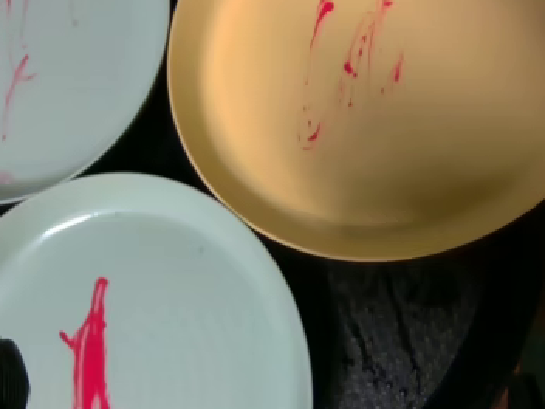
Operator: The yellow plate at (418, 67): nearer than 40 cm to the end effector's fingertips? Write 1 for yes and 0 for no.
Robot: 1
